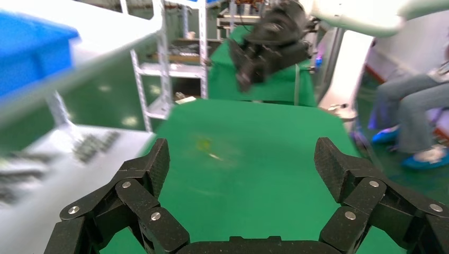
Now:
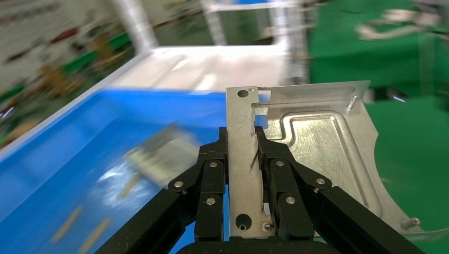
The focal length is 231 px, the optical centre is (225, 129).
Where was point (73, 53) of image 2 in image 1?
out of view
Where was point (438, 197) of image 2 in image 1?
[247, 170]
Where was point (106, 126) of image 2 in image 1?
out of view
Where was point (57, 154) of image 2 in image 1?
out of view
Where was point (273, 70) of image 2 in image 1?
[131, 36]
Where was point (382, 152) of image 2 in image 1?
[224, 136]
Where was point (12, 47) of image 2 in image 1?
out of view
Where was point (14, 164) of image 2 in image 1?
out of view
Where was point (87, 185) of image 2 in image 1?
out of view
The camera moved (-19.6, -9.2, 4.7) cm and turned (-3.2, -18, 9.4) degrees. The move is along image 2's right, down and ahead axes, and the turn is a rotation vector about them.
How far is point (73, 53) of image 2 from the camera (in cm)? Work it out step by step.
In image 1: out of view, so can't triangulate
Depth ~ 379.9 cm
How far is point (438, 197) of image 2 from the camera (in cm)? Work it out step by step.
In image 1: (247, 170)
Lens distortion: small
Without the rotation = (247, 170) rotated by (3.2, 18, -9.4) degrees = (330, 149)
Parallax in x = 330 - 438 = -108 px
Pixels from centre = 330 - 225 = 105 px
Depth = (focal length * move right - pixels from centre * move ahead) / parallax = (231 * (-19.6) - 105 * 4.7) / (-108) = (-4527.6 - 493.5) / (-108) = -5021.1 / (-108) = 46.5 cm
